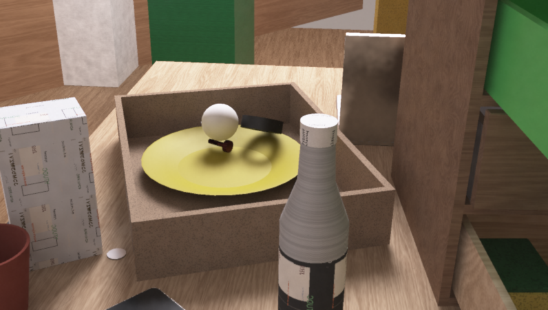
Prompt: Is the bottle at (314, 225) farther from the camera than the box at (50, 180), or is it the other way around?
(1) the bottle
(2) the box
Response: 2

Prompt: Quick check: how far is the plate at (218, 167) from the bolt at (224, 144)?
(1) 0.051 meters
(2) 0.083 meters
(3) 0.135 meters
(4) 0.218 meters
Response: 1

Prompt: Which has the lower depth value, the bolt at (224, 144) or pixel (229, 247)?
(1) pixel (229, 247)
(2) the bolt at (224, 144)
Response: 1

